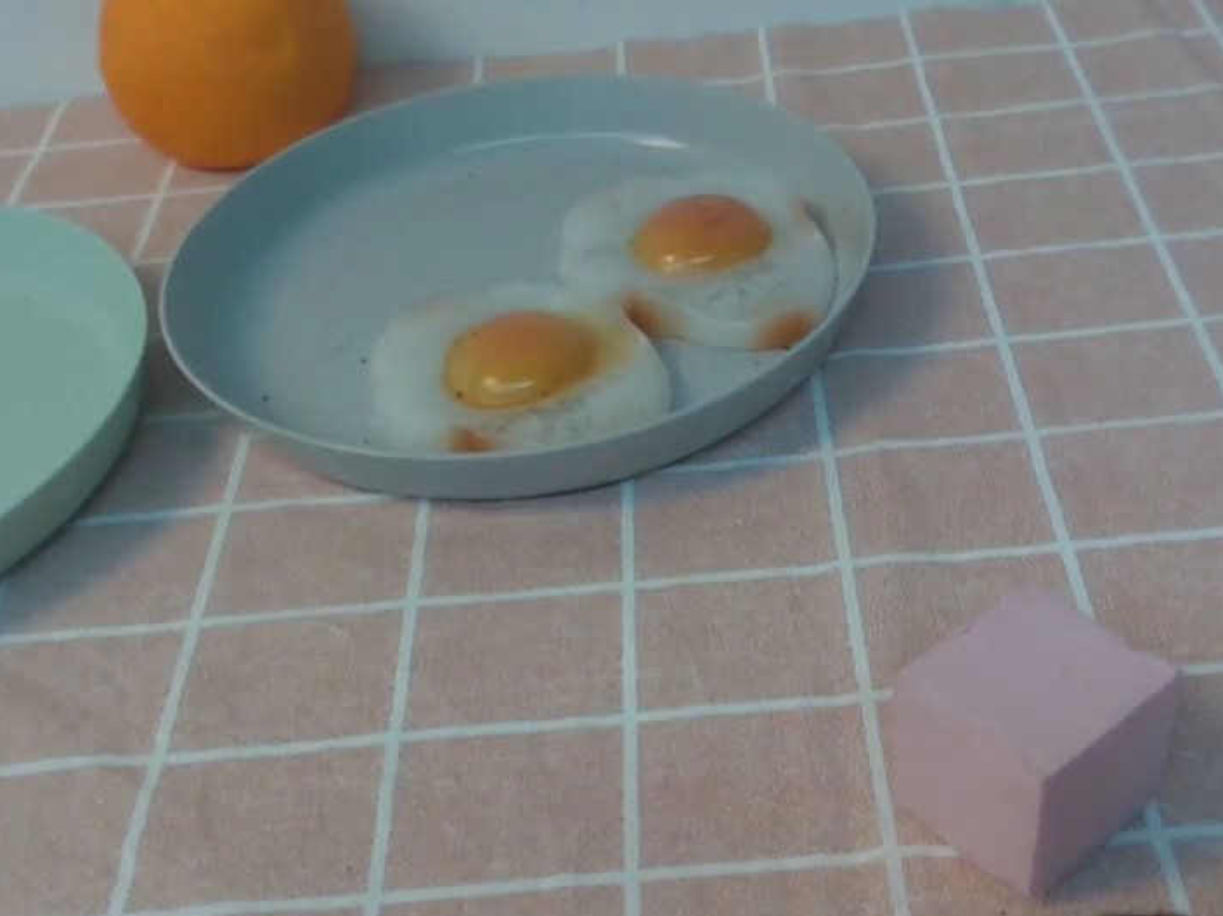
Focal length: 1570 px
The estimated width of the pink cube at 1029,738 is forty-nine millimetres.
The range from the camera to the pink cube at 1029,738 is two hundred fifty-two millimetres.
